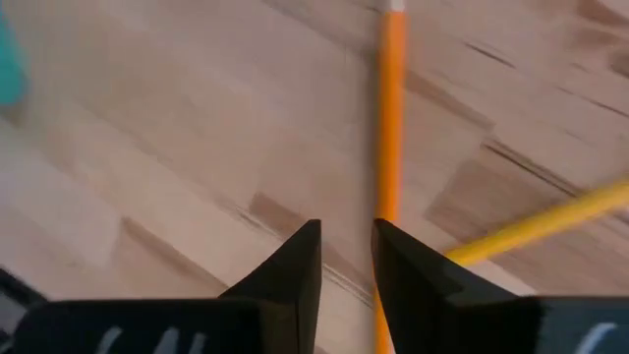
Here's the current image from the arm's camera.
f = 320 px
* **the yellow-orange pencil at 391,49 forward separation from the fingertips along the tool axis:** 3 cm
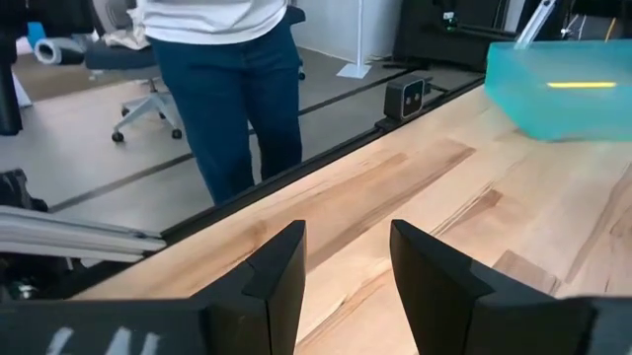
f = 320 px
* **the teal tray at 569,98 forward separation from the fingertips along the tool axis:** 25 cm
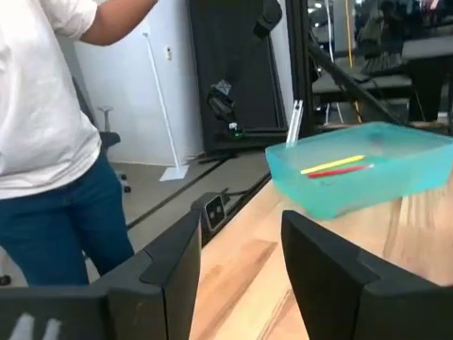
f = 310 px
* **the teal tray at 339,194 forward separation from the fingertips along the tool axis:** 29 cm
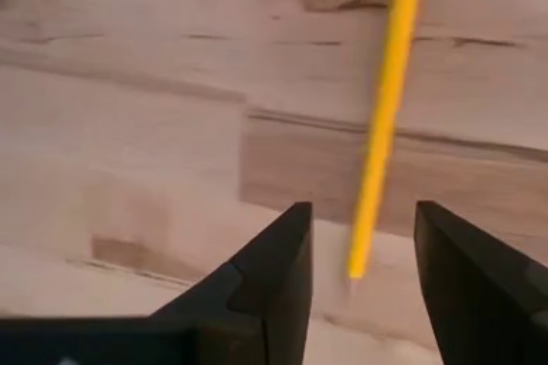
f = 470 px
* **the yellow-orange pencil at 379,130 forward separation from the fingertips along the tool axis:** 5 cm
